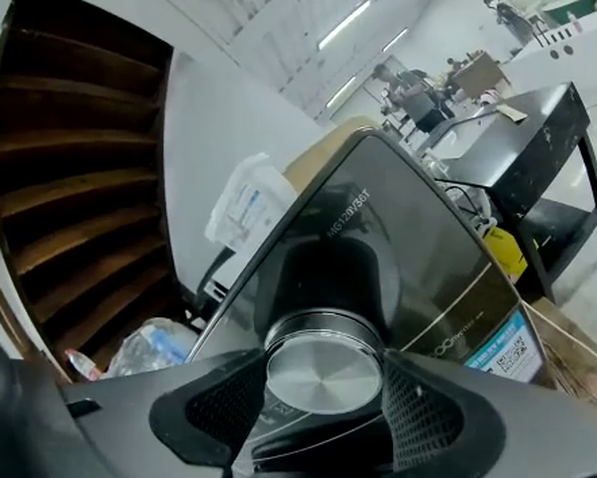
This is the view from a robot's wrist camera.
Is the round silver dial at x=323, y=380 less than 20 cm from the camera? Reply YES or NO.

YES.

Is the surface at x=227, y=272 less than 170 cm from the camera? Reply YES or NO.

YES.

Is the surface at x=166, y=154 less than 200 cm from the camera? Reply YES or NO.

YES.

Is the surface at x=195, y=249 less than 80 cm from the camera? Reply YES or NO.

NO.

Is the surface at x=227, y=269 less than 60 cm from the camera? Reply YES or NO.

NO.

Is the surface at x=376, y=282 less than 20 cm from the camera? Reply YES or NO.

YES.

